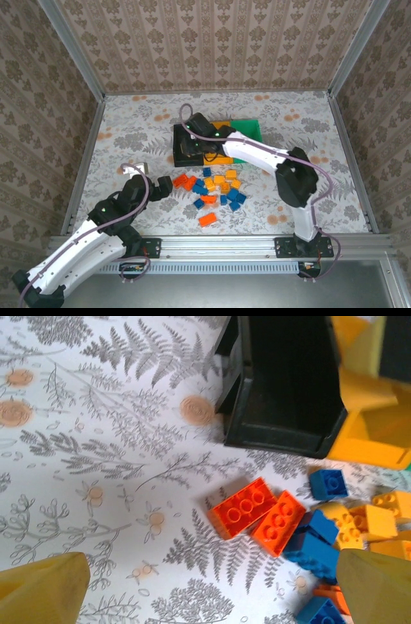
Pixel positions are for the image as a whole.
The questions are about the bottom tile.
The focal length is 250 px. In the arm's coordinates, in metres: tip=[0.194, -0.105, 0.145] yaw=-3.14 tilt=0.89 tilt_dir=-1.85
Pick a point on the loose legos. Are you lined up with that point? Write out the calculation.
Loose legos: at (269, 518)
Spot straight below the gripper: (160, 568)
Gap right in the image ≈ 0.106 m
Gap up in the image ≈ 0.048 m
Image right, in the arm's axes = (cos(yaw), sin(yaw)) = (cos(-3.14), sin(-3.14)) = (-1.000, -0.002)
Image up, in the arm's axes = (-sin(yaw), cos(yaw)) = (0.002, -1.000)
Move = gap right × image right + gap up × image up = 0.106 × (-1.000, -0.002) + 0.048 × (0.002, -1.000) = (-0.106, -0.048) m
Goal = tip + move = (0.194, -0.105) + (-0.106, -0.048) = (0.088, -0.153) m
Length of the move = √((-0.106)² + (-0.048)²) = 0.116 m
Lined up (within 0.02 m)? 0.116 ≥ 0.02, so no
